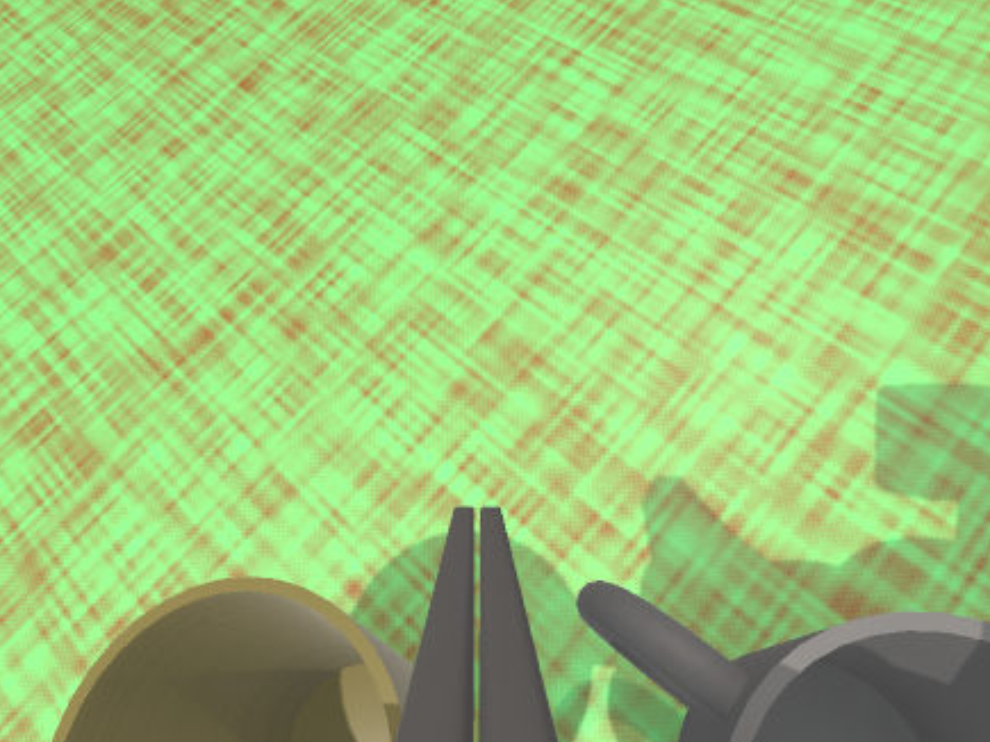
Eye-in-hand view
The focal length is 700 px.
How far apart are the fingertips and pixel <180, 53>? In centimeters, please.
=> 34.5
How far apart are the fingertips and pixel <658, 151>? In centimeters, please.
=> 21.0
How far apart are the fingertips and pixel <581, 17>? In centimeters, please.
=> 27.9
